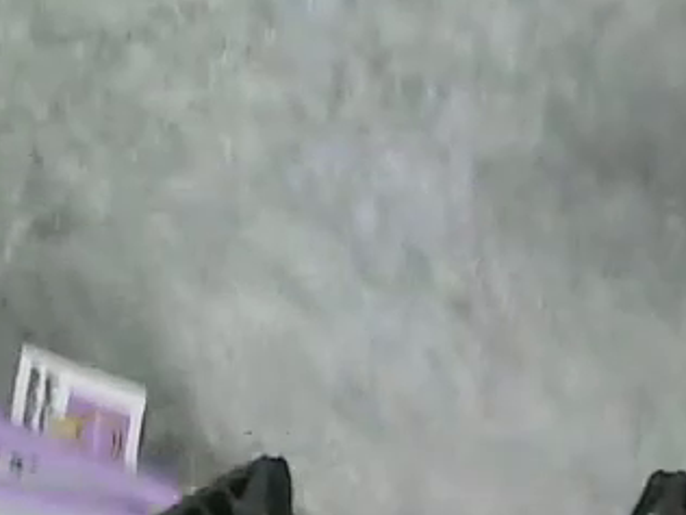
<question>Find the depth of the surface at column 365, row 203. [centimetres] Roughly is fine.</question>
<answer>22 centimetres</answer>
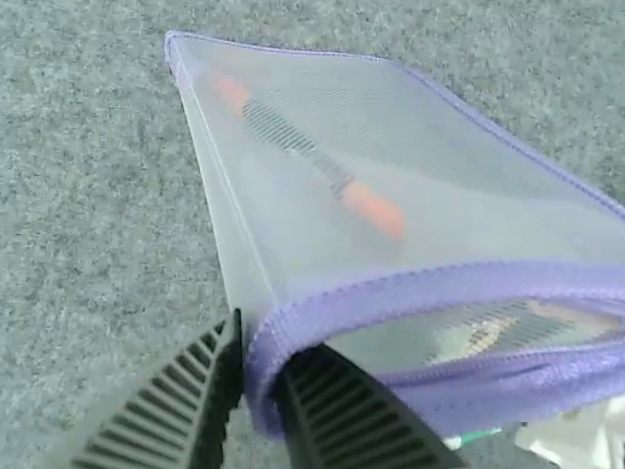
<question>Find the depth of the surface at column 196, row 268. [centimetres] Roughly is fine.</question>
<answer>26 centimetres</answer>
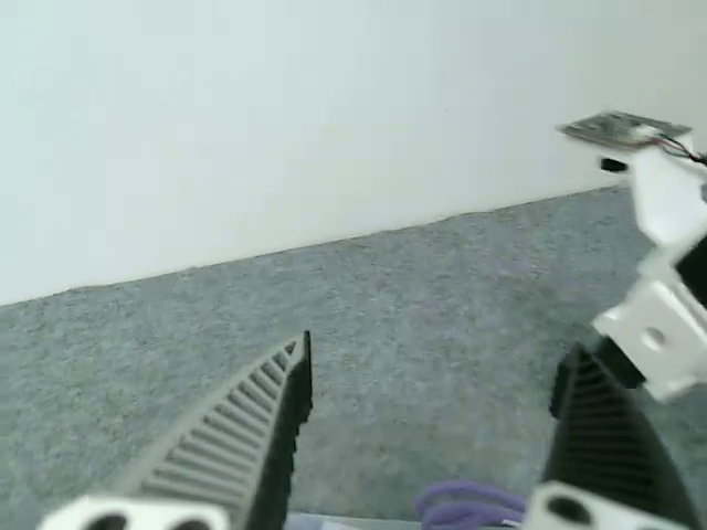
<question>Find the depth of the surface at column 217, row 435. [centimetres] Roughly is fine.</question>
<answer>9 centimetres</answer>
